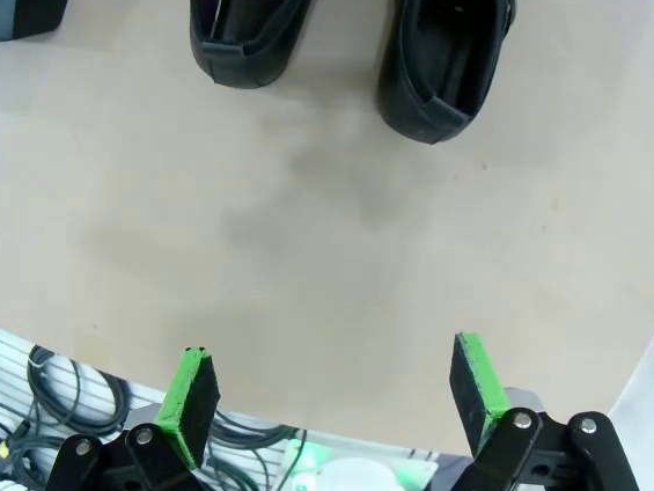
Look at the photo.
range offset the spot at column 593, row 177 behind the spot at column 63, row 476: 252 millimetres
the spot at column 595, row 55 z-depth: 291 millimetres
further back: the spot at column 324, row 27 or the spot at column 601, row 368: The spot at column 601, row 368
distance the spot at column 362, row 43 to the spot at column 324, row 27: 31 millimetres
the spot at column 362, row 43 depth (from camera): 292 millimetres
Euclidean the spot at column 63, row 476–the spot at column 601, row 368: 490 millimetres
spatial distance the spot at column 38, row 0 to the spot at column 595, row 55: 468 millimetres
